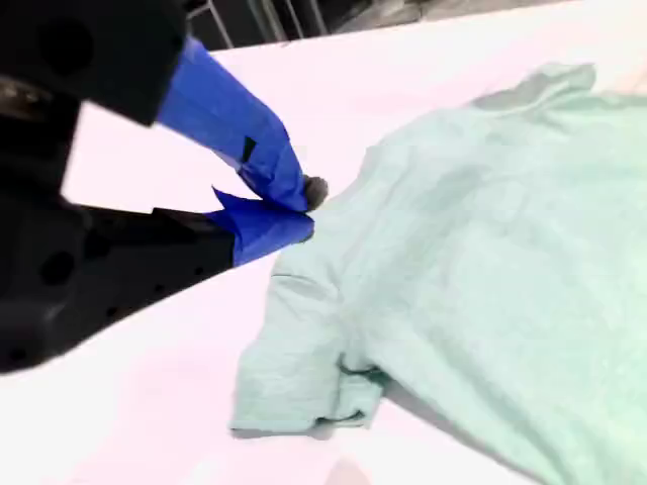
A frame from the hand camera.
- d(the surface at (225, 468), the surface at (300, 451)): 0.03 meters
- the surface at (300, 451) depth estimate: 0.18 meters
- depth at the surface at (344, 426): 0.18 meters
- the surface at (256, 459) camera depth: 0.18 meters
